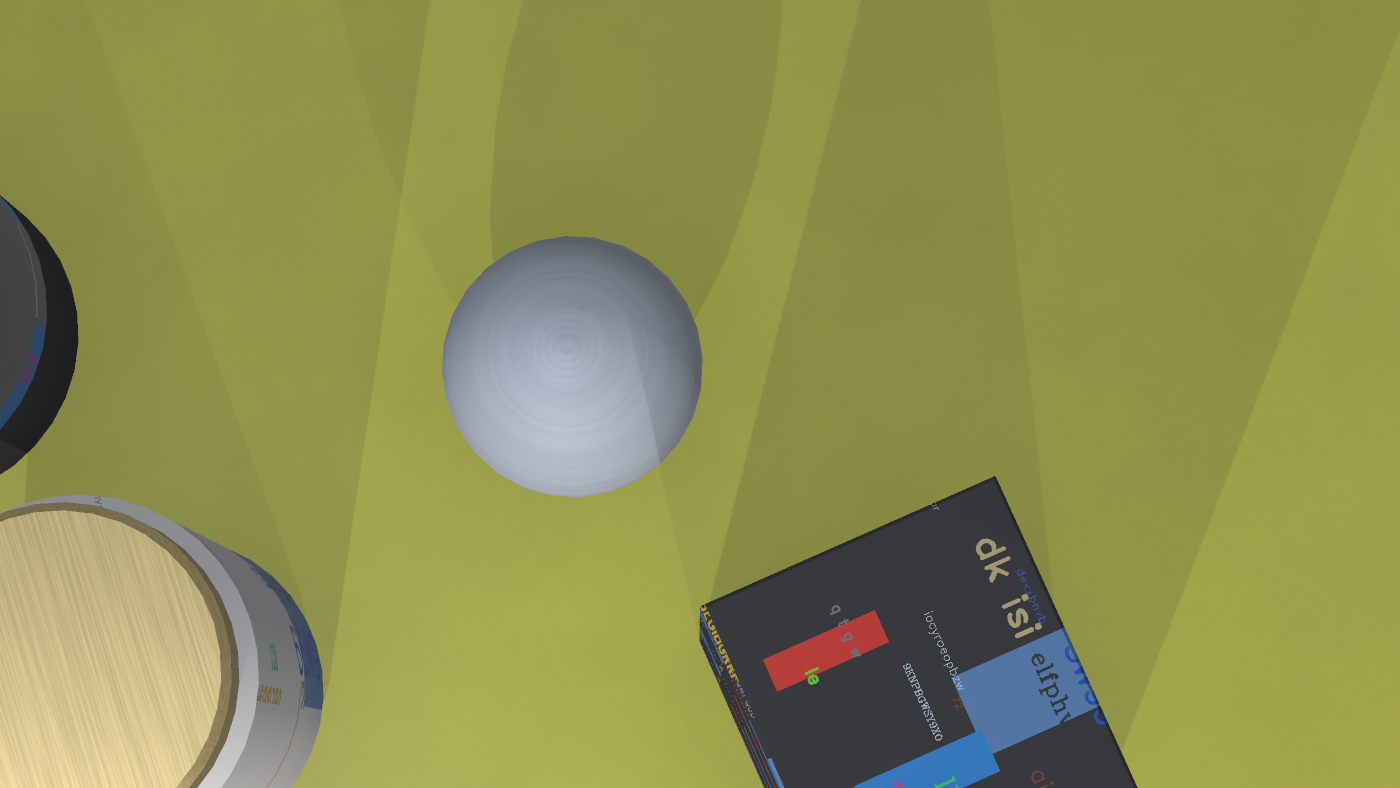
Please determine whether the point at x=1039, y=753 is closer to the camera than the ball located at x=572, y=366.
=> yes
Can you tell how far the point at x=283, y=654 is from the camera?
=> Approximately 72.1 cm.
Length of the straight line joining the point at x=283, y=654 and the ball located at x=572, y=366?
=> Looks like 9.9 cm.
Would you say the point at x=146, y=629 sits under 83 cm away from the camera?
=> yes
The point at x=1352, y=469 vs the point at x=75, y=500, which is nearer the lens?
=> Closer: the point at x=75, y=500
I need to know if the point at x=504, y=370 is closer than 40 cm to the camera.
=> no
